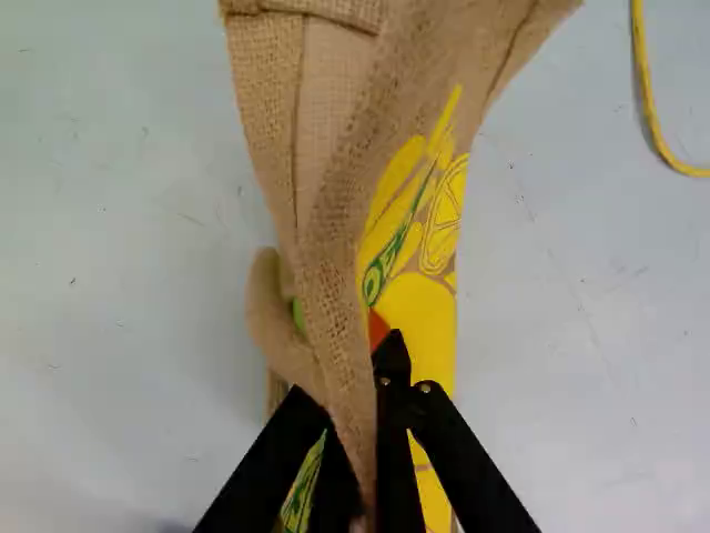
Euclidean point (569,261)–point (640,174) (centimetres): 13.4
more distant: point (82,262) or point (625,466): point (625,466)
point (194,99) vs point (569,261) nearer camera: point (194,99)
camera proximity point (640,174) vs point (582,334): point (640,174)
